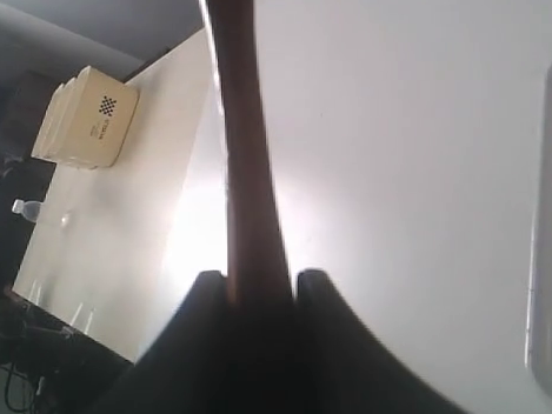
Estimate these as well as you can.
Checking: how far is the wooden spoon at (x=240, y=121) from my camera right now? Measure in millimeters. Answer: 102
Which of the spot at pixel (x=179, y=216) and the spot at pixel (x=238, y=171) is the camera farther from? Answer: spot at pixel (x=179, y=216)
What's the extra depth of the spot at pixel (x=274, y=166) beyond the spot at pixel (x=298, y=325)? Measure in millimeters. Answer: 707
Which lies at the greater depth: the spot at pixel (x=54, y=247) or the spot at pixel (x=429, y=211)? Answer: spot at pixel (x=54, y=247)
